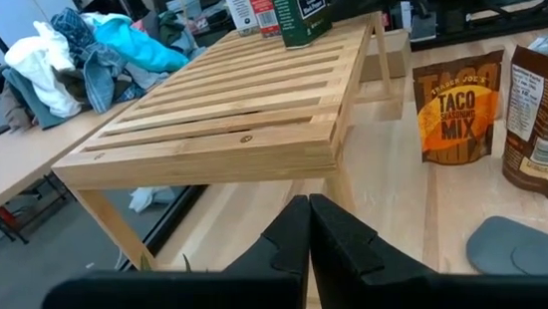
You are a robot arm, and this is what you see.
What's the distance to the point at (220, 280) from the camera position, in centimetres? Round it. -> 4 cm
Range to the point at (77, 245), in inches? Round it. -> 86 in
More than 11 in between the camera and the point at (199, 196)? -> yep
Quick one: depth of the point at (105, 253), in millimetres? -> 1988 mm
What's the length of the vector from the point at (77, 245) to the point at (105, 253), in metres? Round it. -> 0.35 m
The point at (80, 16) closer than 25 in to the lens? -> nope
